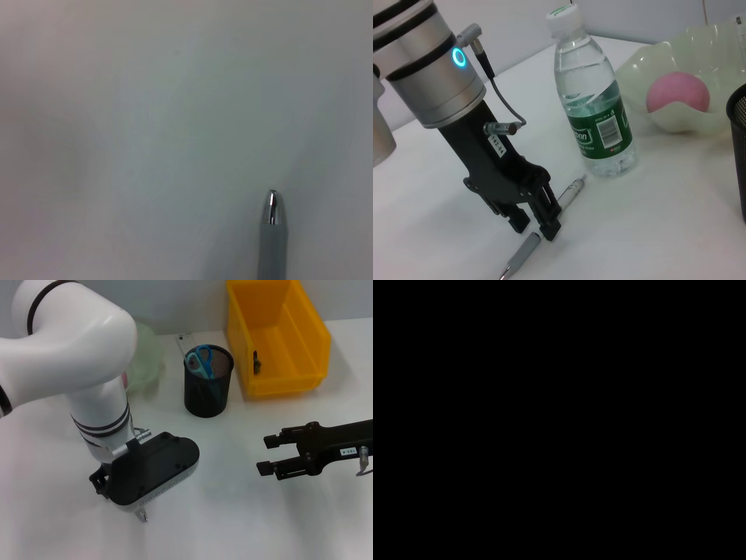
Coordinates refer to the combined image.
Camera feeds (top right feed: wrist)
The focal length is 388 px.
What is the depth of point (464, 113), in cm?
28.6
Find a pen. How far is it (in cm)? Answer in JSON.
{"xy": [523, 253], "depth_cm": 37.1}
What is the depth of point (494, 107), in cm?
71.7
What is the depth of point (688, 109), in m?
0.385
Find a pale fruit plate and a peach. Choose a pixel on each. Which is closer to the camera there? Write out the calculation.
Pale fruit plate: at (646, 64), depth: about 53.0 cm
Peach: at (678, 93), depth: about 42.1 cm
Depths: 42.1 < 53.0
Answer: peach
